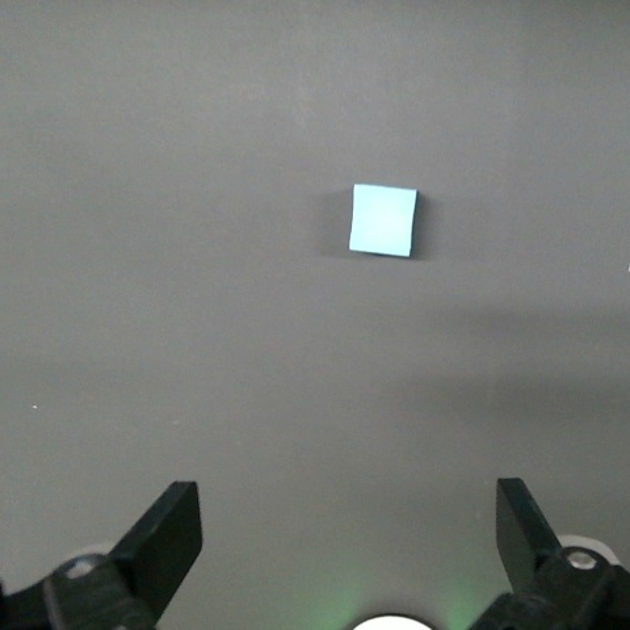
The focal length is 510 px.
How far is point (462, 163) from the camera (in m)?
0.514
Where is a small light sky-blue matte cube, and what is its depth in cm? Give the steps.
Position in the image: (382, 210)
Edges: (378, 252), (385, 187)
Apparent size = √((385 − 378)² + (252 − 187)²) = 65 px
Actual size ≈ 6.2 cm
Depth = focal length × actual size ÷ apparent size = 510 × 6.2 ÷ 65 = 48.6 cm
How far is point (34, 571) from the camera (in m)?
0.706
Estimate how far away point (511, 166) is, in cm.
51.0
